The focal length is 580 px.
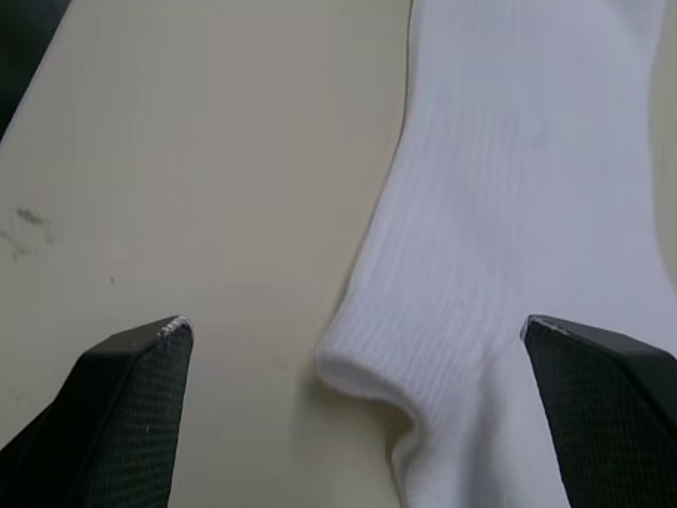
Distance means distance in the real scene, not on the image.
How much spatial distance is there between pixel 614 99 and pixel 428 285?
97 mm

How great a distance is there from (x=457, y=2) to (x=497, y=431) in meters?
0.114

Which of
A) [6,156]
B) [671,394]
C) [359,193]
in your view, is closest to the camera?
[671,394]

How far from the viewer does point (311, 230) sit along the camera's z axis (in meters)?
0.121

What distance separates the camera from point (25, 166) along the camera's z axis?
0.349 feet

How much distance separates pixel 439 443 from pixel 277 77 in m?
0.086

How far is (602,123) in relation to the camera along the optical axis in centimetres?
16.8

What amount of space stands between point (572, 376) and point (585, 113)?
0.332 ft

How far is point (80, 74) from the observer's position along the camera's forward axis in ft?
0.385

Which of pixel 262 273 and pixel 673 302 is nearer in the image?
pixel 262 273

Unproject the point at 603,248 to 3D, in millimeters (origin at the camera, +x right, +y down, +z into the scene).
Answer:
(66, -1, 149)

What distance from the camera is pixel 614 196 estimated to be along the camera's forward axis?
0.518ft

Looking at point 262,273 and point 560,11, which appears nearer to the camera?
point 262,273

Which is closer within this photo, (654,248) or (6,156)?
(6,156)

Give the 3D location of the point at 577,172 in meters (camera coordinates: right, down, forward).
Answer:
(0.062, -0.021, 0.154)

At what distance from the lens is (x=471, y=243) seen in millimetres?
130

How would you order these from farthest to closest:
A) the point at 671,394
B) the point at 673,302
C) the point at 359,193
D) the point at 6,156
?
the point at 673,302, the point at 359,193, the point at 6,156, the point at 671,394

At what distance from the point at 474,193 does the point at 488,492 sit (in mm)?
65

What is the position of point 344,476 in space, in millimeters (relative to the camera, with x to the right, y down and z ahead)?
(1, 40, 105)

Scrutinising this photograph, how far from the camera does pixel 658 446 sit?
66mm

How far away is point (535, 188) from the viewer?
0.477ft

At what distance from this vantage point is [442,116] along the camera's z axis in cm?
14.4

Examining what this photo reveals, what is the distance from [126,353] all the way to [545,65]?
14.0cm
